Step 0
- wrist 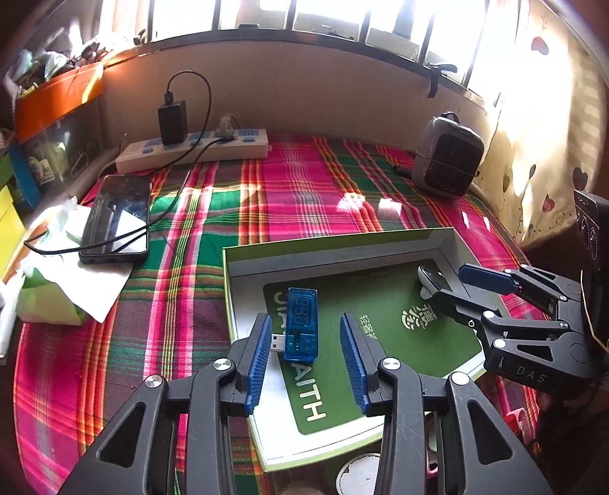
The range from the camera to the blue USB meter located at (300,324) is 15.5 centimeters.
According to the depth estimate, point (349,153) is 40.2 centimeters from the camera.
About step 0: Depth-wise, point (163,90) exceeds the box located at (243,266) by 12.6 centimeters.
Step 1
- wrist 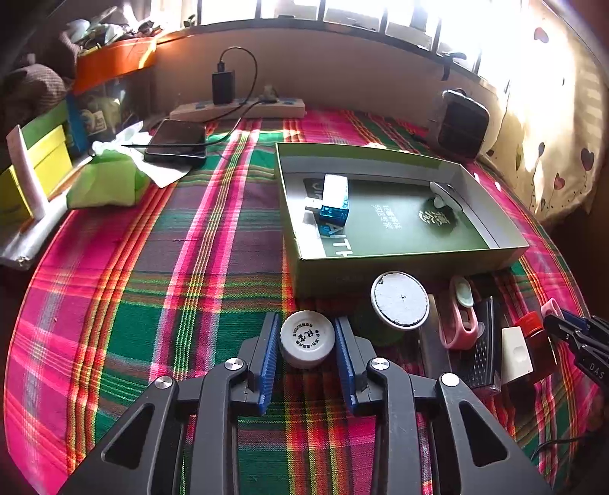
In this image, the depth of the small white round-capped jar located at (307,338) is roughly 10.7 centimeters.
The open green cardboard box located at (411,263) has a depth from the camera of 12.9 centimeters.
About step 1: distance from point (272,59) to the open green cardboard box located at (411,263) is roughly 52.3 centimeters
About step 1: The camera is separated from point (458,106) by 28.4 centimeters.
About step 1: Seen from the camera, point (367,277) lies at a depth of 13.2 centimeters.
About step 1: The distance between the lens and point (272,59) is 37.6 centimeters.
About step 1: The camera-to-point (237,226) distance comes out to 17.6 centimeters.
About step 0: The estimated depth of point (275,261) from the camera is 18.7 centimeters.
